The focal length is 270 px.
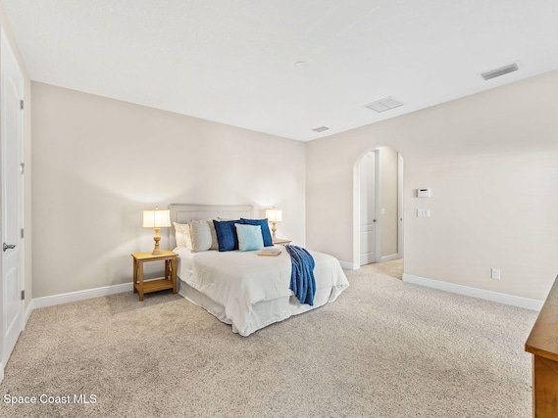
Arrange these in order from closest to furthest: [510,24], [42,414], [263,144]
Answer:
[42,414]
[510,24]
[263,144]

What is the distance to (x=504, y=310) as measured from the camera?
10.6 feet

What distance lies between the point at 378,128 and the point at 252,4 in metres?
3.41

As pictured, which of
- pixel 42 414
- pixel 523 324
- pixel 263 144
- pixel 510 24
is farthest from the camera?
pixel 263 144

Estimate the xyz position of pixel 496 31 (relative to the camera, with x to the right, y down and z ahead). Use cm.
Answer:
(189, -154, 239)

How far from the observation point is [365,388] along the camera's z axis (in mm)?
1876

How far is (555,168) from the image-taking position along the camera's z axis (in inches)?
122

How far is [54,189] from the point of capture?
3388 millimetres

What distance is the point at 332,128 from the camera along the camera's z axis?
5.26 m

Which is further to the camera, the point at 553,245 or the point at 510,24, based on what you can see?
the point at 553,245

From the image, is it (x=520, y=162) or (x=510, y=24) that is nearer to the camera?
(x=510, y=24)

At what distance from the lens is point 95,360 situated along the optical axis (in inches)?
86.2

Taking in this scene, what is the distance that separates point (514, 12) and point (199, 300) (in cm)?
408

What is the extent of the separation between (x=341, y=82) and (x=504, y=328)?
126 inches

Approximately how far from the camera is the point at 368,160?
583 cm

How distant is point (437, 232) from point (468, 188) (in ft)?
2.45

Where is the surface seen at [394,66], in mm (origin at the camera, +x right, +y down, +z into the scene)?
(1251, -1547, 2964)

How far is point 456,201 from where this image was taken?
154 inches

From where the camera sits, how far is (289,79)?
3.26m

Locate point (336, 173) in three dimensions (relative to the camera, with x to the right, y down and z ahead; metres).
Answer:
(1.19, -0.73, 5.65)

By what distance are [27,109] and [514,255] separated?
19.7 feet

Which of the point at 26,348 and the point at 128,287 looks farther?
the point at 128,287

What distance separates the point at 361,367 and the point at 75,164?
13.1 ft
